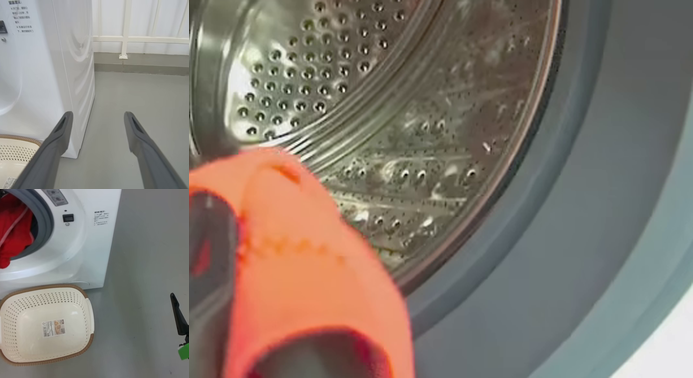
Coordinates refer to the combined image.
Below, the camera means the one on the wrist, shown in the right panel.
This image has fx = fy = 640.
Input: Looking at this photo, what's the depth of point (x=598, y=281)? A rough figure will do.
Output: 21 cm.
Input: Would you say point (x=602, y=162) or point (x=474, y=351) is farther from the camera?
Output: Point (x=474, y=351).
Input: the depth at point (x=642, y=43)? A rough figure will do.
Output: 18 cm.
Input: Tell me if point (x=635, y=166) is farther away than point (x=452, y=365).
Output: No.
Input: what's the real distance point (x=528, y=352) to point (x=598, y=281)
A rough figure will do.
Output: 3 cm.
